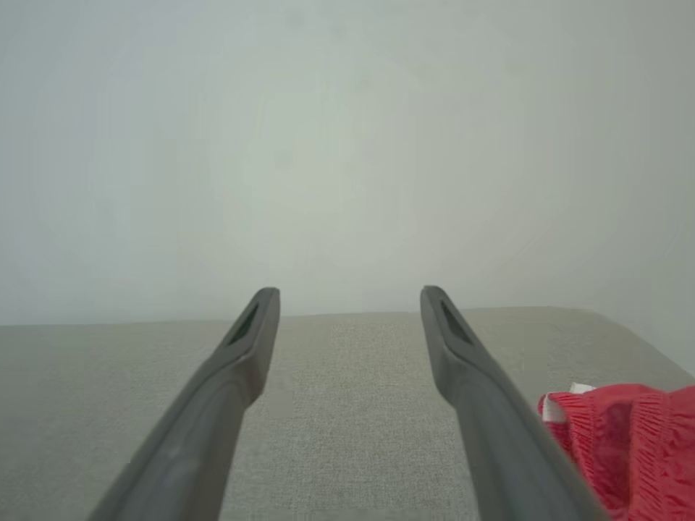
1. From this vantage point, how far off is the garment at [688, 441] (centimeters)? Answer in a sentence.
The garment at [688, 441] appears at a camera distance of 16.1 cm.
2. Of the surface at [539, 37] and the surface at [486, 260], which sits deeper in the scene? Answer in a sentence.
Ranking the surface at [539, 37] and the surface at [486, 260] by depth, the farther comes out as the surface at [486, 260].
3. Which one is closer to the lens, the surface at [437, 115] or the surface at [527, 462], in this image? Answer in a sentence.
Of the surface at [437, 115] and the surface at [527, 462], nearest the camera position is the surface at [527, 462].
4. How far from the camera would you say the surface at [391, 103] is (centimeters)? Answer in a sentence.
Looking through the camera, the surface at [391, 103] is about 51.6 cm away.
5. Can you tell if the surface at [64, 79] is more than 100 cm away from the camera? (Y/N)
N
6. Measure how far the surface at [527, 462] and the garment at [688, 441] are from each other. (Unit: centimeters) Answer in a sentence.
distance from the surface at [527, 462] to the garment at [688, 441] is roughly 18.8 cm
